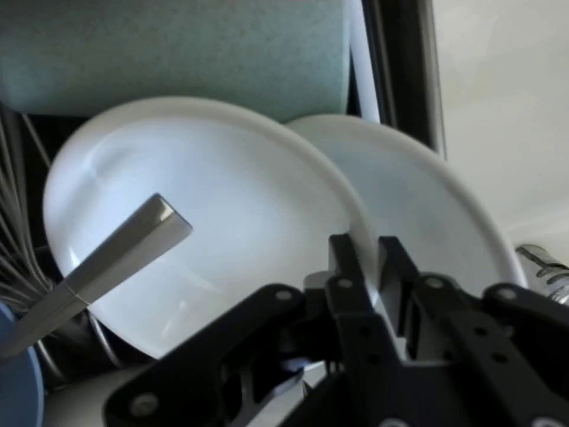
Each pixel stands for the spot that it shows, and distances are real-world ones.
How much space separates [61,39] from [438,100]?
0.430ft

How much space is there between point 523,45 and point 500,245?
1.350ft

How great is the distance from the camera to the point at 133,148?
16.1cm

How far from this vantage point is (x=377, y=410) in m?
0.072

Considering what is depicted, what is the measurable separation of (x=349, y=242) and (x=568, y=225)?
26.5cm

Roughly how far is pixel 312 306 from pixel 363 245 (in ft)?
0.160

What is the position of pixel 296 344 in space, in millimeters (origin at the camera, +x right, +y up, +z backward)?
(3, -36, -120)

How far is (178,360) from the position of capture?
0.310ft

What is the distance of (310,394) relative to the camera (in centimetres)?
8.9

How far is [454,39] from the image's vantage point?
455 millimetres

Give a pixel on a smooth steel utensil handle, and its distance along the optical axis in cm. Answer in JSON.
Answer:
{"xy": [124, 248], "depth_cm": 16.1}

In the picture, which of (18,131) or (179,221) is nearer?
(179,221)

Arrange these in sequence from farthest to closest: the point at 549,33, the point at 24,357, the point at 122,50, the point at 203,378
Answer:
1. the point at 549,33
2. the point at 24,357
3. the point at 122,50
4. the point at 203,378

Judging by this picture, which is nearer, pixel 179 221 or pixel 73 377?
pixel 179 221

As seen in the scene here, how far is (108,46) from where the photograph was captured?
0.450 feet

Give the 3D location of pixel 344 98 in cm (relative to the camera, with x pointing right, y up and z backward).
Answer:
(2.0, 3.8, -14.4)

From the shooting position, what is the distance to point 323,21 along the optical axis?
0.127 m

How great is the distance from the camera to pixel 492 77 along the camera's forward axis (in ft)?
1.560
